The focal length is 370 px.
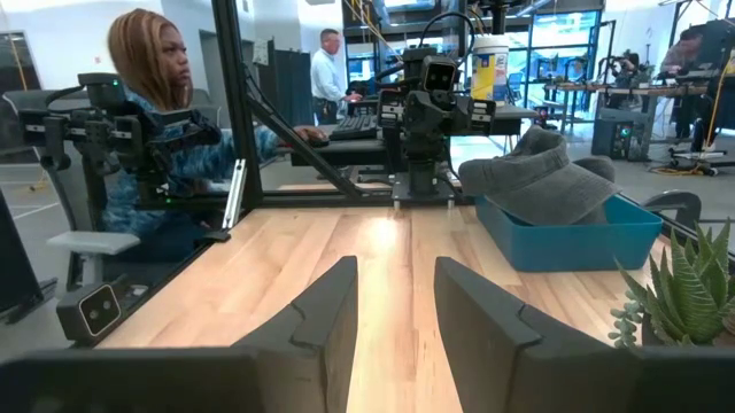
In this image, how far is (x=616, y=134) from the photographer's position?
3.921m

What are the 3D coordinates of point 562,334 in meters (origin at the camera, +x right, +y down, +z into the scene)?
(0.034, 0.021, 0.063)

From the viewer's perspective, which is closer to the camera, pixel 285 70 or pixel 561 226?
pixel 561 226

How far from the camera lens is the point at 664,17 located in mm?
3864

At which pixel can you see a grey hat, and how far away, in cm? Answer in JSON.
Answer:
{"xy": [546, 172], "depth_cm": 49.6}

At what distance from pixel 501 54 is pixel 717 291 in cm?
106.9

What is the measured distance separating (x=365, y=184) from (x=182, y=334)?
22.50 inches

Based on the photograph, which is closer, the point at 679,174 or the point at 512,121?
the point at 512,121

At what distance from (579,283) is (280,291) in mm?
374

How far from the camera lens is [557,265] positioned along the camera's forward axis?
48.1 centimetres

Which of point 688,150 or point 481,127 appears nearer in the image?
point 481,127

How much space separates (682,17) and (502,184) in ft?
15.970

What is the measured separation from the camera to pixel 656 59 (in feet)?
13.031

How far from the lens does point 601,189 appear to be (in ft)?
1.533

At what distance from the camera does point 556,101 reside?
447.5cm

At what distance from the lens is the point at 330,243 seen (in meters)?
0.610

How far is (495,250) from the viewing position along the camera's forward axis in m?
0.555

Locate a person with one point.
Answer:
(161, 103)

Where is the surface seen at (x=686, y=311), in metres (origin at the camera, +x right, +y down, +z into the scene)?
(0.223, 0.071, 0.256)
